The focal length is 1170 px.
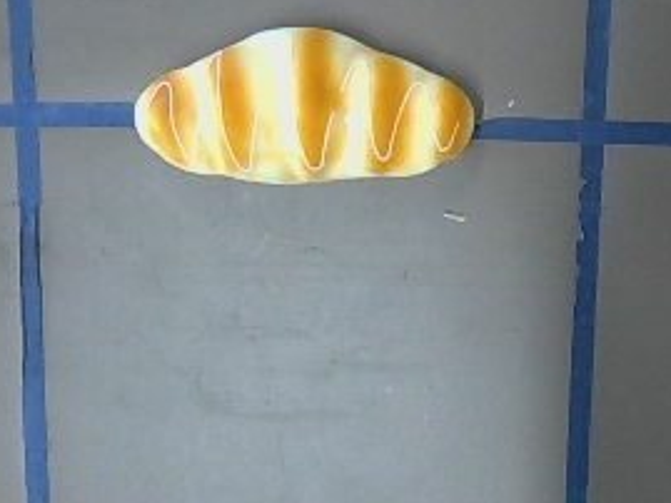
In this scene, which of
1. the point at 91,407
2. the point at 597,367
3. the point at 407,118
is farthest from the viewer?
the point at 91,407

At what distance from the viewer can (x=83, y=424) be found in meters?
0.531

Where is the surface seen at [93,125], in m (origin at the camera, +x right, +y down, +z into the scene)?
(-0.100, -0.052, 0.512)

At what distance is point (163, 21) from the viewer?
0.502 metres

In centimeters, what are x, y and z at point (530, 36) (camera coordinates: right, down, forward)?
(8.0, -8.9, 48.1)

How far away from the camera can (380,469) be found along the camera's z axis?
1.690ft

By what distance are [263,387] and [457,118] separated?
147mm

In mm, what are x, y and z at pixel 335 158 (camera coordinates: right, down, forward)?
(1, -37, 467)

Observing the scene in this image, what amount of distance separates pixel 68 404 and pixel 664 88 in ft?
0.956

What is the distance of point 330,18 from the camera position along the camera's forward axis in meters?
0.492

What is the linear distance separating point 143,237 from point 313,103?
10.5cm

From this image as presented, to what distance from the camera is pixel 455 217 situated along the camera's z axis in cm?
49.5

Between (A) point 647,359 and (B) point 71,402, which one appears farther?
(B) point 71,402

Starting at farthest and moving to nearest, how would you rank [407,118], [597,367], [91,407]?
[91,407] > [597,367] > [407,118]

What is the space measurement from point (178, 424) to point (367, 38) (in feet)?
0.614

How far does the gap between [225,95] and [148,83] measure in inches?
2.07

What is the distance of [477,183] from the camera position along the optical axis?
492 mm

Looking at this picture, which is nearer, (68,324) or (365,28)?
(365,28)

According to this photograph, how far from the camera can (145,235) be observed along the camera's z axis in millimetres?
515

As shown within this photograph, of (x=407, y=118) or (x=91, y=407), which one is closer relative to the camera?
(x=407, y=118)

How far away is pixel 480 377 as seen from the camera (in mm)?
503

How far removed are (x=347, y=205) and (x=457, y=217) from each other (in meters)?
0.047

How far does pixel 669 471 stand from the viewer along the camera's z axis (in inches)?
19.53
